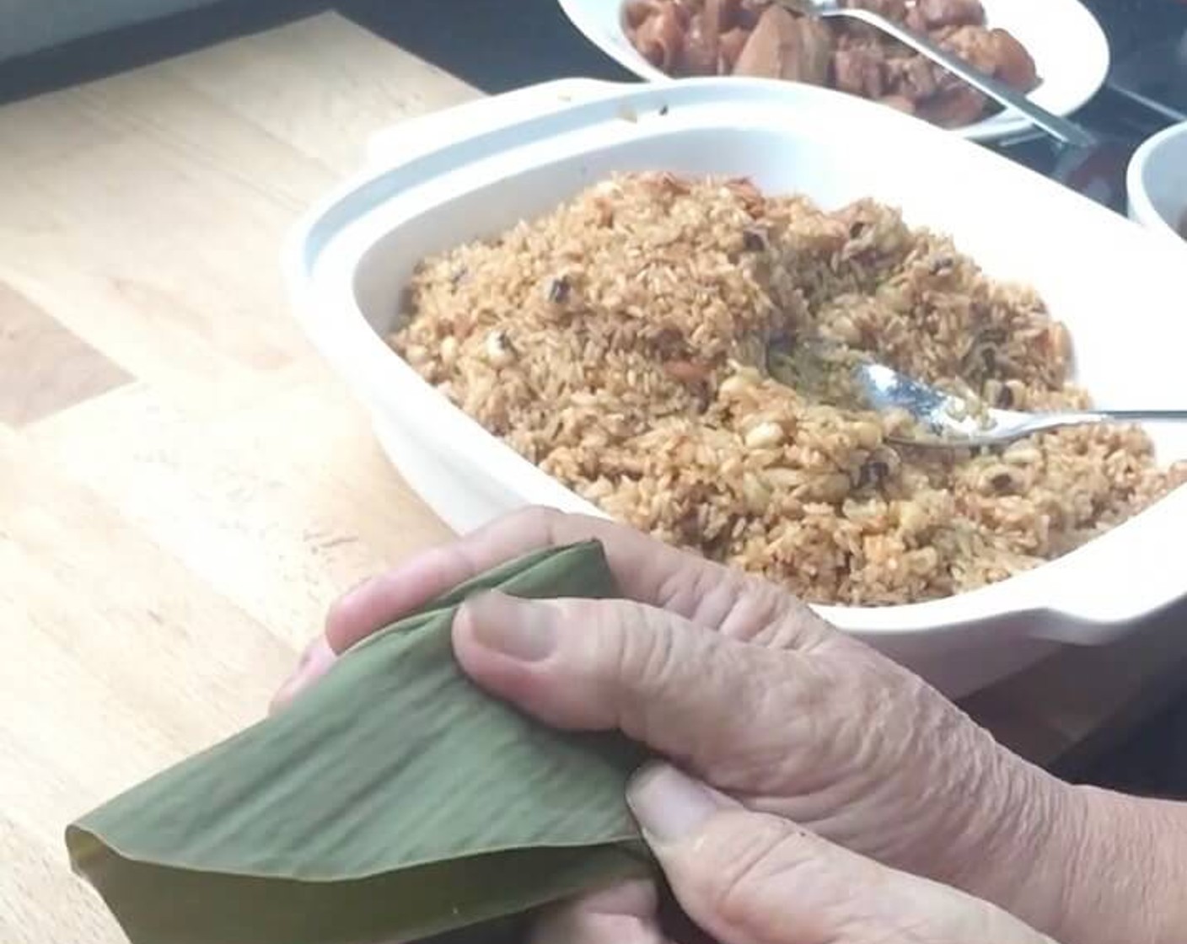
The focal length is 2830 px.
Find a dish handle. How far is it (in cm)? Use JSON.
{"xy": [479, 119], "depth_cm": 103.8}
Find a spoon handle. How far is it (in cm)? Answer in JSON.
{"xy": [977, 78], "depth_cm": 116.9}
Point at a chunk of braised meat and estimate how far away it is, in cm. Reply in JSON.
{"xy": [994, 55], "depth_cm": 122.1}
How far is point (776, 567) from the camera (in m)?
0.872
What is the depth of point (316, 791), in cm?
67.5
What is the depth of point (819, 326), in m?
0.968
